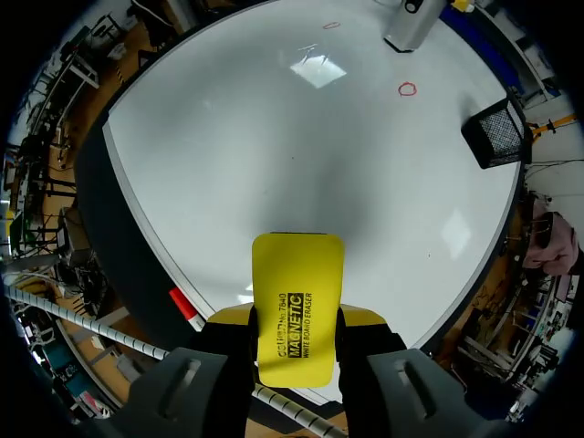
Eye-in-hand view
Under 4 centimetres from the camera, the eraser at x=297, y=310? no
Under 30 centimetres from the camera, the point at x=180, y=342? yes
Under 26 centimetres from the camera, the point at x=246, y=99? yes
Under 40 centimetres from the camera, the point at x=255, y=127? yes
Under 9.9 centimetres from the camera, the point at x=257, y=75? no
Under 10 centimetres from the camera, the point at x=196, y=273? no
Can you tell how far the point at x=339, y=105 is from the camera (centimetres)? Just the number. 17.3
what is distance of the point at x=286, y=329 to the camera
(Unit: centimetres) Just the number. 9.2
